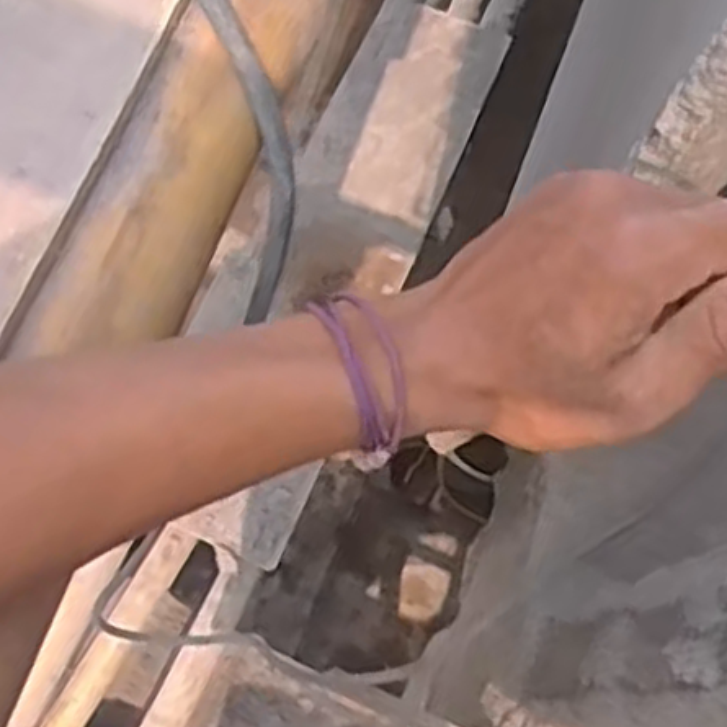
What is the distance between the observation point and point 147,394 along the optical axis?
30.6 cm

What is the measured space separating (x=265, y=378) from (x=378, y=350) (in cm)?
3.7

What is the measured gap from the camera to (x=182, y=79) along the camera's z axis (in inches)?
15.99

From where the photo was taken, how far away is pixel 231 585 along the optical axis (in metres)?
2.31

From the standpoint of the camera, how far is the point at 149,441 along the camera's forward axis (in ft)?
0.99

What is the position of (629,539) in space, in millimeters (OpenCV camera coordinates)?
(277, 183, 1157)

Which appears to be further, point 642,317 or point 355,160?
point 355,160

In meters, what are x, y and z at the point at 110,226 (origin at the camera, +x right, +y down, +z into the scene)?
(-0.093, -0.050, 0.381)

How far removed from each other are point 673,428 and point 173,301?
85.9cm

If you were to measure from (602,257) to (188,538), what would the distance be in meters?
2.17

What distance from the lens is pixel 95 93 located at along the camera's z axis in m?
0.39

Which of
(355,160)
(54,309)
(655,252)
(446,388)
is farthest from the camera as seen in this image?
(355,160)

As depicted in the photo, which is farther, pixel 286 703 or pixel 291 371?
pixel 286 703

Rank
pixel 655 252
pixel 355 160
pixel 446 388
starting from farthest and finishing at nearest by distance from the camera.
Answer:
pixel 355 160, pixel 446 388, pixel 655 252

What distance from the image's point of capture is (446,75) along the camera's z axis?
2882mm

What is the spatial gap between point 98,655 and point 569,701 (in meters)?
1.55

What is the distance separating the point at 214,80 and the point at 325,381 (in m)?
0.16

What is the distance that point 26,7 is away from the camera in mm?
397

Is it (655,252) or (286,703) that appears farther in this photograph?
(286,703)

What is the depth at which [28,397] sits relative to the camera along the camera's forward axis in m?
0.29

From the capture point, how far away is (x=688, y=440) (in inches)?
45.68

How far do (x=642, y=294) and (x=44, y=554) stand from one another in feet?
0.59

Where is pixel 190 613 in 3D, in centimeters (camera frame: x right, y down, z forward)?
(-39.8, 56.9, 245.6)
